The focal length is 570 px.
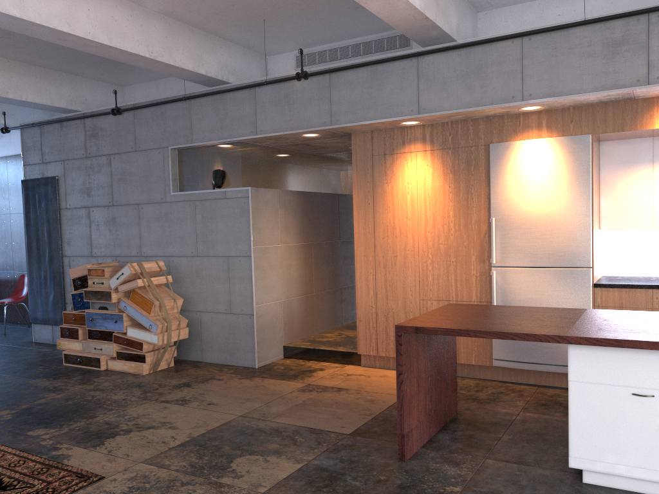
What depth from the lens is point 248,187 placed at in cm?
666

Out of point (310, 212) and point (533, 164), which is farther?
point (310, 212)

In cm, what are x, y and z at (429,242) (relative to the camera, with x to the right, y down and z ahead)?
(82, -19, 615)

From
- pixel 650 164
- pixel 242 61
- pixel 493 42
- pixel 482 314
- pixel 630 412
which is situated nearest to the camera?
pixel 630 412

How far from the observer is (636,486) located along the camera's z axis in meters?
3.44

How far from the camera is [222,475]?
3.85 m

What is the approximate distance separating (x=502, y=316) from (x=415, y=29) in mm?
2855

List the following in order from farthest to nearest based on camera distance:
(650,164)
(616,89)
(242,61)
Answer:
1. (242,61)
2. (650,164)
3. (616,89)

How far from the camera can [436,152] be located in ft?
19.9

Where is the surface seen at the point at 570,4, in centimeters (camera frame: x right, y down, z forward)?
(222, -261, 584)

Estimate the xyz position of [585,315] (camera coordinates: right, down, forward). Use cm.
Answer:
(167, 40, 410)

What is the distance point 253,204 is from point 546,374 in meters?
3.74

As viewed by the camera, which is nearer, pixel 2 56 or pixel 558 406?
pixel 558 406

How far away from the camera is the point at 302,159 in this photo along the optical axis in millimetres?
7980

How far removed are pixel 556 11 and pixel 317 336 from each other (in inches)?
191

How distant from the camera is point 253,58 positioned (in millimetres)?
7437

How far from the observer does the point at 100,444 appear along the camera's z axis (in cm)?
448

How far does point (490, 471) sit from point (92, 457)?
2883 mm

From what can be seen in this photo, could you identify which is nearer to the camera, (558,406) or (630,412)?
(630,412)

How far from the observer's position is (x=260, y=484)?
369 cm

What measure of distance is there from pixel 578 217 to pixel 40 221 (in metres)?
7.52

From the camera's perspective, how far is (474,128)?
583 cm

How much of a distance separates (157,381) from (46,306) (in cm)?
343
